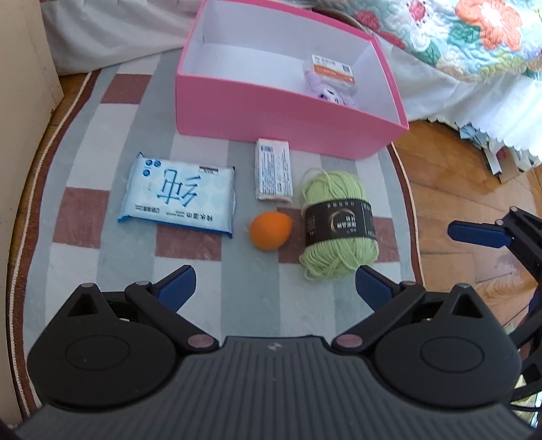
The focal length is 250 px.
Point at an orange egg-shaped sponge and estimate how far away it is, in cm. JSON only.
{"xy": [270, 229], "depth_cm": 25.4}
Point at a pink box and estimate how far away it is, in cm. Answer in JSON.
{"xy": [230, 92], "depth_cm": 23.1}
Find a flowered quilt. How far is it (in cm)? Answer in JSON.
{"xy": [439, 26], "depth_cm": 28.1}
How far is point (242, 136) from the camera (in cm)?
31.1
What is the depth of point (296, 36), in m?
0.351
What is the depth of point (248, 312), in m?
0.247
